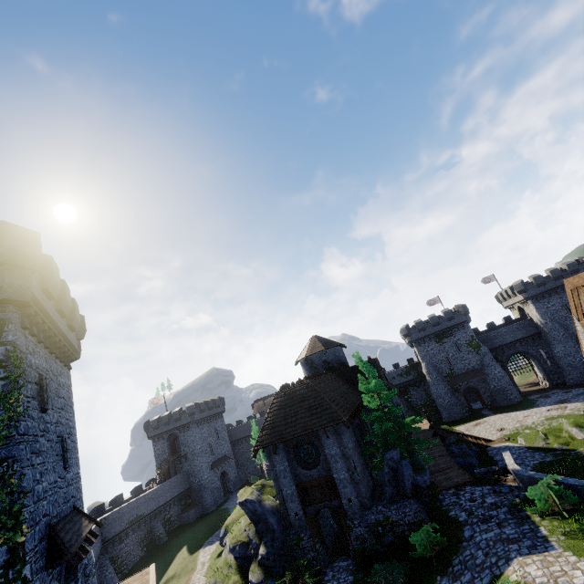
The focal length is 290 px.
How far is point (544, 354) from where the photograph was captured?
48.8m

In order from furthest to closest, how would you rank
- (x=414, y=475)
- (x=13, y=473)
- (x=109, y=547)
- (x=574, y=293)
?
1. (x=109, y=547)
2. (x=414, y=475)
3. (x=574, y=293)
4. (x=13, y=473)

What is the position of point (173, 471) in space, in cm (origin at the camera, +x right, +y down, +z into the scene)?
(-2114, 3208, 5225)

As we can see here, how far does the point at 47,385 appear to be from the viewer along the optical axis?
13867 mm

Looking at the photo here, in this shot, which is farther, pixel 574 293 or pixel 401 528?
pixel 401 528

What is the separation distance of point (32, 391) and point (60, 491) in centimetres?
509

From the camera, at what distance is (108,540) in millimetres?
35969

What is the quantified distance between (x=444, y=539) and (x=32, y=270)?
901 inches

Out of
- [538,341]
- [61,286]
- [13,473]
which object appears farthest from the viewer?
[538,341]

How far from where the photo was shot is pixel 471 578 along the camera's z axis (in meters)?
12.3

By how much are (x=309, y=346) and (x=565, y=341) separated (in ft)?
138

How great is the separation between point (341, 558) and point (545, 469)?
49.5 ft

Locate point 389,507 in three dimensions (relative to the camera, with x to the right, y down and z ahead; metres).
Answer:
(5.88, 13.06, 17.67)

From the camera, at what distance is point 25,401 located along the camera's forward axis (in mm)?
10875

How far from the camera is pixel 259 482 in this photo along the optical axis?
30.3m

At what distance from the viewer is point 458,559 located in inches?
531

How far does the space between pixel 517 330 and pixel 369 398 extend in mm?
44760

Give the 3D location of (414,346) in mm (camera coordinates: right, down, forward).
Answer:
(22487, 9948, 53500)

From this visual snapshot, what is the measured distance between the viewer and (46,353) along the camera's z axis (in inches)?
568

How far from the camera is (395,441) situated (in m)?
20.6

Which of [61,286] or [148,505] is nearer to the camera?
[61,286]

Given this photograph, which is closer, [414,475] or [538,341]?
[414,475]

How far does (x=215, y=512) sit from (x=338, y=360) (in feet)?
111
